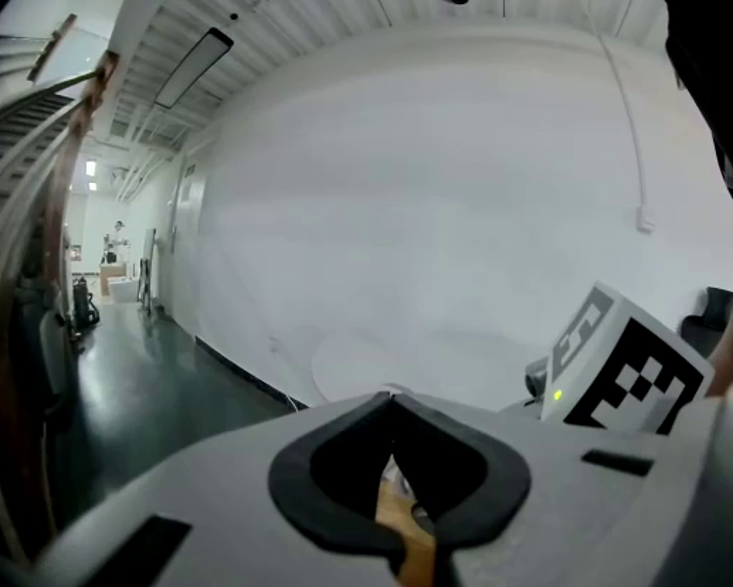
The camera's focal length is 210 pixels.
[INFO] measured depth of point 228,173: 165.8 cm
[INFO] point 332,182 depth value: 111.3 cm
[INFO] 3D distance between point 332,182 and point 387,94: 60.1 cm
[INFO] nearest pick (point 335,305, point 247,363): Point 335,305
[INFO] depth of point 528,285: 70.6 cm
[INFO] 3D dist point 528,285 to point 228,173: 237.4 cm
